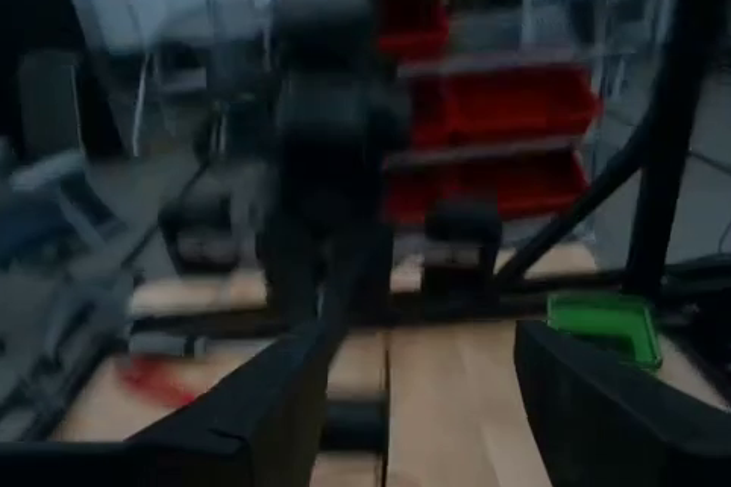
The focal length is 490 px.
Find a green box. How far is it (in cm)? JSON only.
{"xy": [604, 322], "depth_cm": 58.7}
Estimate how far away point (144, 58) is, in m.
4.542
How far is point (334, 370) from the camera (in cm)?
59.3
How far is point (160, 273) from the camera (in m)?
2.534
